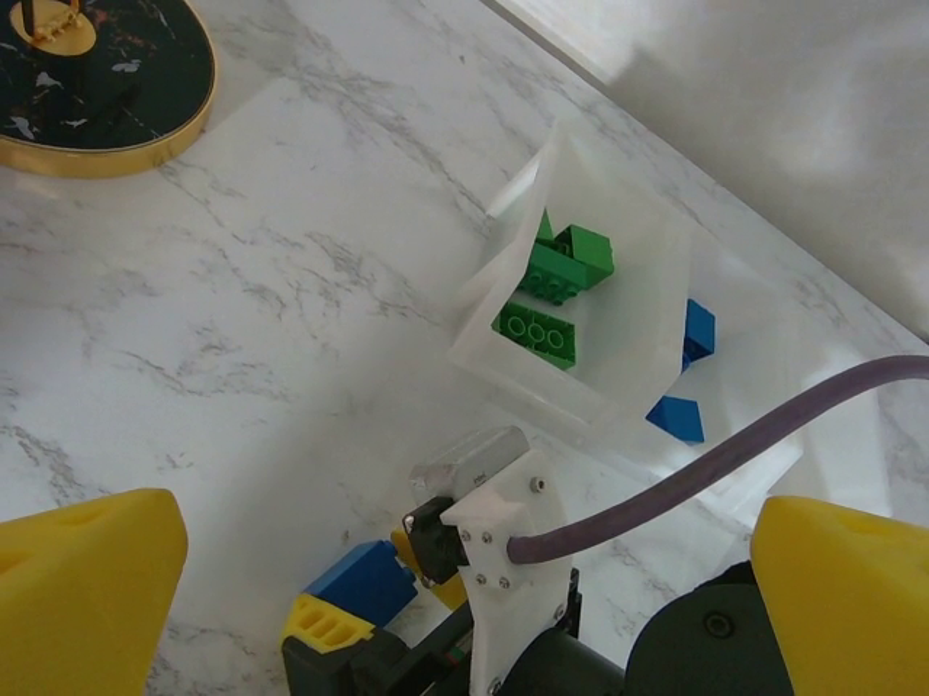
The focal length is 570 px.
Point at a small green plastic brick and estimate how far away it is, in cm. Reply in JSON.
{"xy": [553, 279], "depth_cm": 39.9}
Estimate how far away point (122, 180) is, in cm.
30.1
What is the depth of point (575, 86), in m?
0.560
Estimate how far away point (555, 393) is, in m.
0.350
